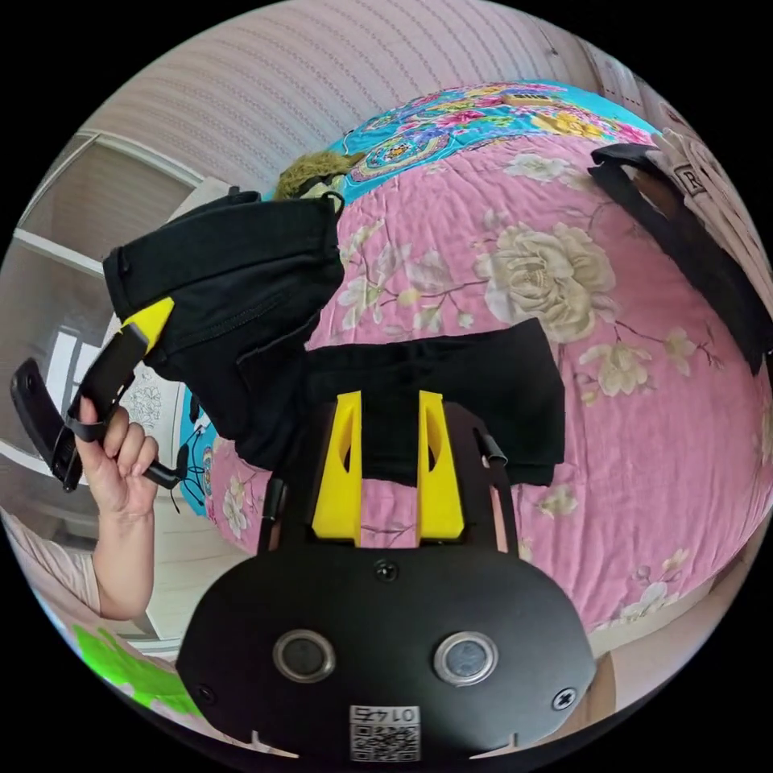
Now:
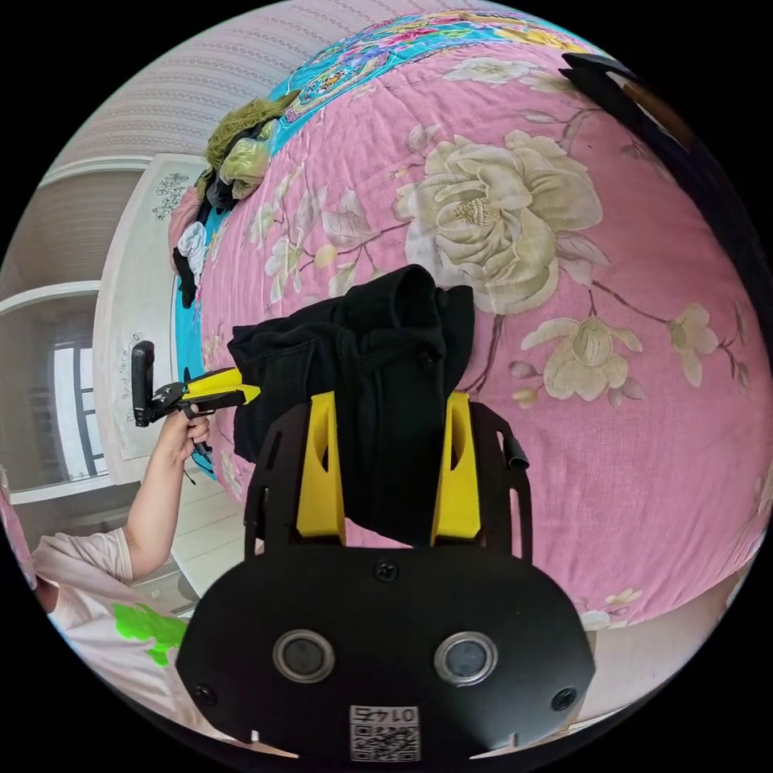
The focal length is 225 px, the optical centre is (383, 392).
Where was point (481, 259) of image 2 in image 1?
[544, 309]
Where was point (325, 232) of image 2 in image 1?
[409, 278]
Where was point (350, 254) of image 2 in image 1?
[435, 298]
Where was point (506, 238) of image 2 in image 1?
[560, 296]
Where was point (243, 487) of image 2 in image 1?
[250, 522]
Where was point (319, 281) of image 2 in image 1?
[402, 316]
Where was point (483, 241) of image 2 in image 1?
[544, 298]
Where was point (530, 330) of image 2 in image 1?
[582, 352]
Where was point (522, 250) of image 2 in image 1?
[571, 303]
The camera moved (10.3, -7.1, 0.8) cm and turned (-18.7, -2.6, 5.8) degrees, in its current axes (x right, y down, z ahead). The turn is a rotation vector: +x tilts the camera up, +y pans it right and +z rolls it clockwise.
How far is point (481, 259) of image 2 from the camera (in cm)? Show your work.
Match in image 1: (544, 309)
Lens distortion: too large to triangulate
Depth by eye ≈ 14.8 cm
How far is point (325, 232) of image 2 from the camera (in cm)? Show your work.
Match in image 1: (409, 278)
Lens distortion: too large to triangulate
Depth by eye ≈ 23.9 cm
